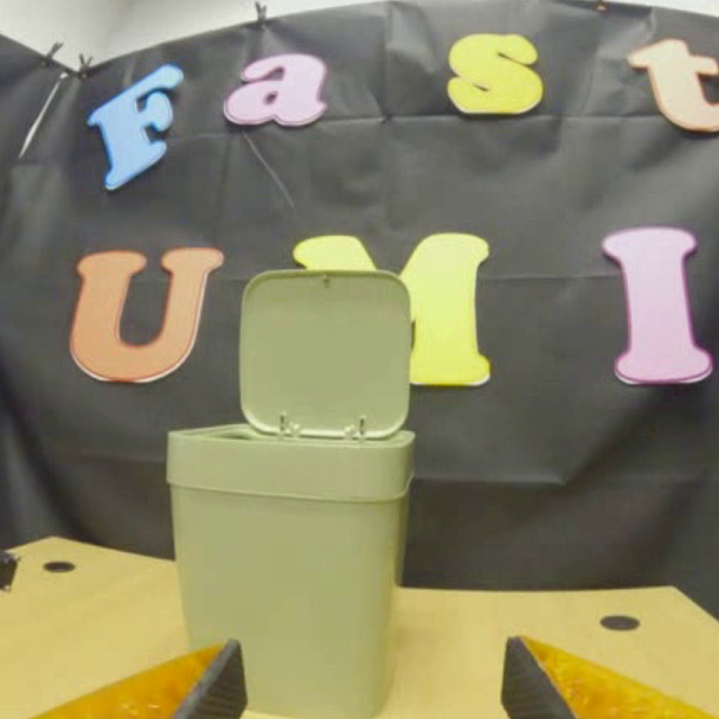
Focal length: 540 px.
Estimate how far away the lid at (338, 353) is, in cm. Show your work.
True size: about 19.2 cm
Opposite edges: (241, 351), (408, 356)
Size in pixels = sqrt((408 - 241)^2 + (356 - 351)^2) = 167 px
Depth = focal length * true size / size in pixels = 540 * 19.2 / 167 = 62.1 cm
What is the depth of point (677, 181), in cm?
77.1
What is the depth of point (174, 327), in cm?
95.5
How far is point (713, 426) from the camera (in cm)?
76.0
